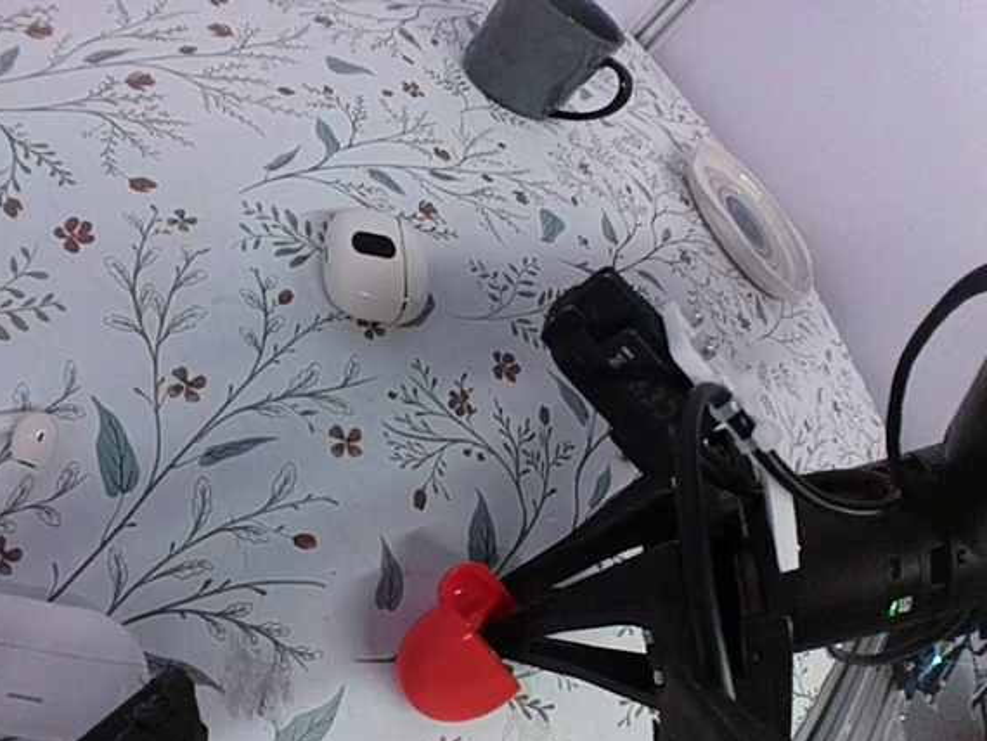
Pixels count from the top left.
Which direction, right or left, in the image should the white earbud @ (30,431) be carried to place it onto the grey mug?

Right.

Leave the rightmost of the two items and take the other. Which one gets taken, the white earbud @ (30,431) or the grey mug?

The white earbud.

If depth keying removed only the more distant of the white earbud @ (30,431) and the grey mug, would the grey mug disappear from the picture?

Yes.

